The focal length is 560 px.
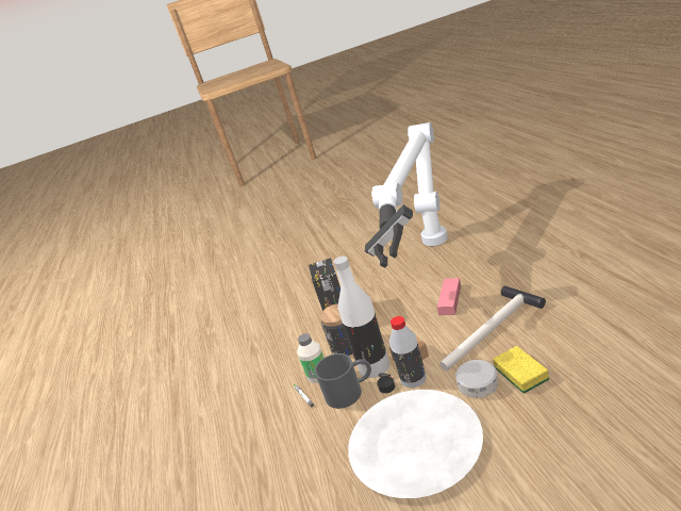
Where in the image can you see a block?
[449, 296]

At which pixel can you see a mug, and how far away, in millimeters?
[344, 385], 1204 millimeters

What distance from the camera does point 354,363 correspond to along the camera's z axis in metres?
1.236

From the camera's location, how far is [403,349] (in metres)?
1.174

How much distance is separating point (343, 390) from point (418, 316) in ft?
1.094

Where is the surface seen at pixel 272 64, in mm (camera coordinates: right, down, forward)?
(-334, -943, 2751)

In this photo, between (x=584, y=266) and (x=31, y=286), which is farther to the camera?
(x=31, y=286)

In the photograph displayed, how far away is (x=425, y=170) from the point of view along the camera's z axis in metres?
1.674

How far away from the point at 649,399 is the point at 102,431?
1231 millimetres

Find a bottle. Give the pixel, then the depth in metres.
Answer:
(360, 322), 1.213 metres

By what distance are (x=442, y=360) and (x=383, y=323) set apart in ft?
0.746

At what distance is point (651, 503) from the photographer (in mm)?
869

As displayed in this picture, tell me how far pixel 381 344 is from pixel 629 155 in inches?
47.83

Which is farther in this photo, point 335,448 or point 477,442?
point 335,448

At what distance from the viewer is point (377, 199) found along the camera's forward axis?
1.463 metres

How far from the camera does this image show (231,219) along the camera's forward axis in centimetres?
238.3

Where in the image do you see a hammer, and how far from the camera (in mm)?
(493,323), 1305 mm

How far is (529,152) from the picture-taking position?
2.142 meters

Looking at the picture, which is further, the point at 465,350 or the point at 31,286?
the point at 31,286

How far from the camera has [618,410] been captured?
1032mm

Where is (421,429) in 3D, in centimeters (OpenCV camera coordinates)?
(16.3, 34.8, 111.3)
